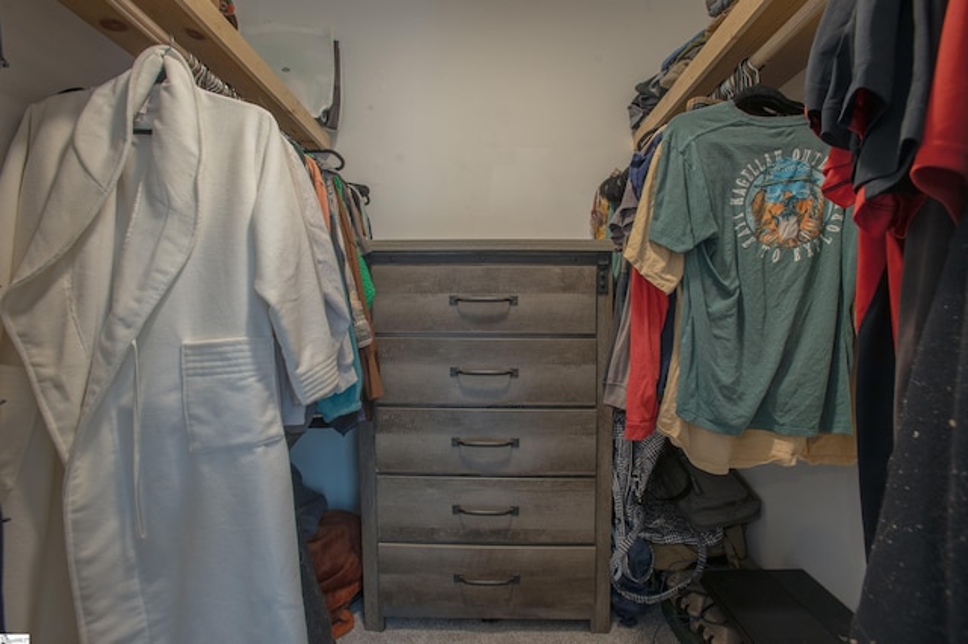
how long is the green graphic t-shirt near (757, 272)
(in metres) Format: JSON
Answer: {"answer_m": 0.79}
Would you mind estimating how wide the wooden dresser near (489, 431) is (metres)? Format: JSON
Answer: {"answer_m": 0.78}
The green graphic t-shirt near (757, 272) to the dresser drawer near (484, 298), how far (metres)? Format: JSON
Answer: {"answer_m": 0.72}
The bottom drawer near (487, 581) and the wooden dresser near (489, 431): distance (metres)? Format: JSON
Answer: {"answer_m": 0.48}
